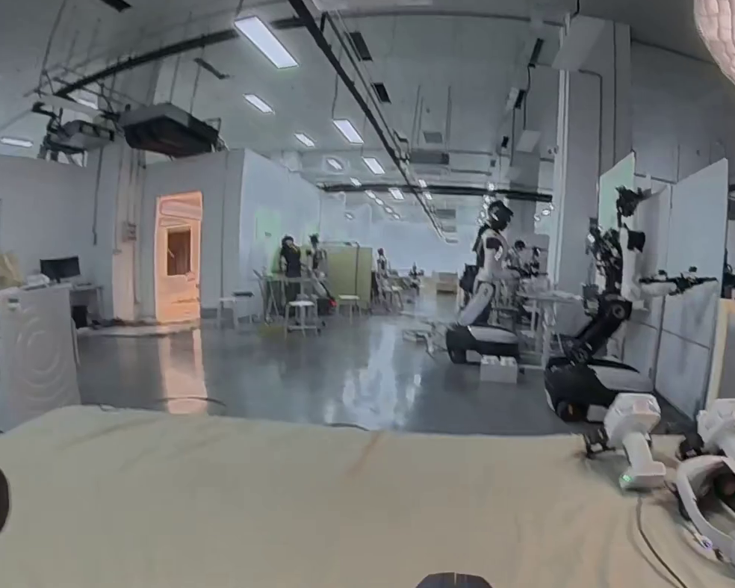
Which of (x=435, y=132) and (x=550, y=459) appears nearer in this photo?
(x=550, y=459)

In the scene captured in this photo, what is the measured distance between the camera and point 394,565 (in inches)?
19.05

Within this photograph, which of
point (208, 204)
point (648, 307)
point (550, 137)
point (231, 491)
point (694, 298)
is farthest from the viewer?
point (208, 204)

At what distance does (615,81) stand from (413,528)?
22.144ft

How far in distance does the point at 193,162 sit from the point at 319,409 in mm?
6184

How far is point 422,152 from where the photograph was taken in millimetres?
7496

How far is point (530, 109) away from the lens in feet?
21.035

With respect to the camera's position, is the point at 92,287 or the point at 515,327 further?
the point at 92,287

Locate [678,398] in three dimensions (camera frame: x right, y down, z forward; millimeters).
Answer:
(2151, 646, 2333)

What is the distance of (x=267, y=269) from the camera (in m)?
7.448

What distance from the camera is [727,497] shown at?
1.673ft

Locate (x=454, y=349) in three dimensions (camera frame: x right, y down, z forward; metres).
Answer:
(0.834, 0.525, 4.003)

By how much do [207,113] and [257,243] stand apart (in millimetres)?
2526

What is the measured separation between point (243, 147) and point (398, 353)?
17.412 ft

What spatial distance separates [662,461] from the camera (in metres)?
0.725

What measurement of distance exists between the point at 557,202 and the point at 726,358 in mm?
5359

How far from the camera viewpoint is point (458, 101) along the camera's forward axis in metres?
7.149

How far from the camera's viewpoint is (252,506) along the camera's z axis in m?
0.639

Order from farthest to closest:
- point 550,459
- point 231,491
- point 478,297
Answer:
point 478,297 → point 550,459 → point 231,491

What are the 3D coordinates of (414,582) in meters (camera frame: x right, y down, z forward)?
(0.046, 0.358, 0.445)

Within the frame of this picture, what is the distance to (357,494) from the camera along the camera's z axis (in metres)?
0.687

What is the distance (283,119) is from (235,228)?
2140 millimetres

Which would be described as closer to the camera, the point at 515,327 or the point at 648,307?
the point at 648,307
